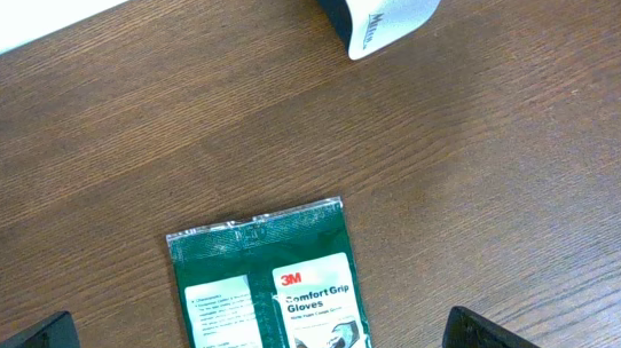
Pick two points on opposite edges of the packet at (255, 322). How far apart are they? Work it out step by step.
Actual size ≈ 13.6 cm
Edge pixels: (189, 337), (360, 299)
Size in pixels = √((360 - 189)² + (337 - 299)²) = 175 px
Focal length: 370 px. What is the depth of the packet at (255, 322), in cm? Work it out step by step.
Distance = focal length × actual size / size in pixels = 370 × 13.6 / 175 = 28.8 cm
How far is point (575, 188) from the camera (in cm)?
31.5
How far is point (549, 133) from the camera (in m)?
0.322
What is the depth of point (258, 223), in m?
0.302
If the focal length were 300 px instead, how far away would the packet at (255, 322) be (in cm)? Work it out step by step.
Distance = focal length × actual size / size in pixels = 300 × 13.6 / 175 = 23.3 cm
